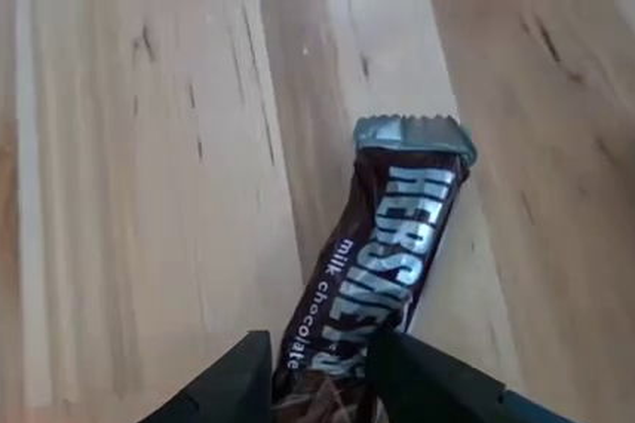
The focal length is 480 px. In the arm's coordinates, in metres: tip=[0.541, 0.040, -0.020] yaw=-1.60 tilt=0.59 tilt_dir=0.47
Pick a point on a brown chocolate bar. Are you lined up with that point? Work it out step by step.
Brown chocolate bar: pixel (359, 297)
Where the gripper would land: (336, 350)
Gap right in the image ≈ 0.011 m
Gap up in the image ≈ 0.010 m
Image right, in the arm's axes = (cos(yaw), sin(yaw)) = (cos(-1.60), sin(-1.60)) = (-0.029, -1.000)
Image up, in the arm's axes = (-sin(yaw), cos(yaw)) = (1.000, -0.029)
Move = gap right × image right + gap up × image up = 0.011 × (-0.029, -1.000) + 0.010 × (1.000, -0.029) = (0.010, -0.011) m
Target = tip + move = (0.541, 0.040) + (0.010, -0.011) = (0.551, 0.029) m
Length of the move = √(0.010² + (-0.011)²) = 0.015 m
Lined up (within 0.02 m)? 0.015 < 0.02, so yes
